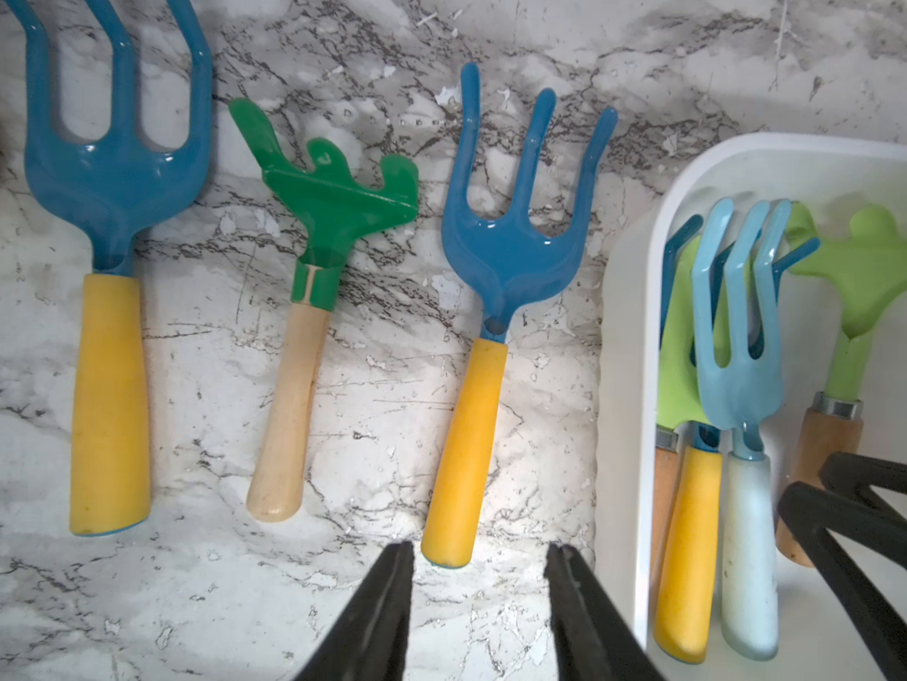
the blue fork at (x=112, y=185) offset left or right: left: 16 cm
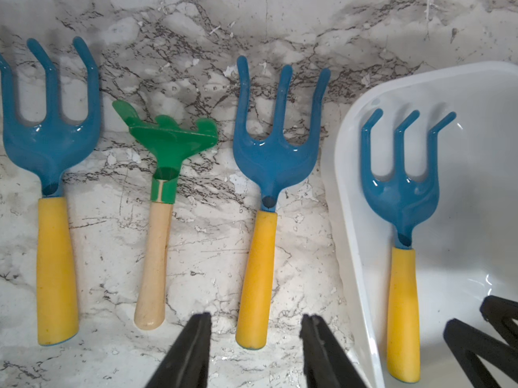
the blue fork at (x=46, y=146) offset left or right: left: 16 cm
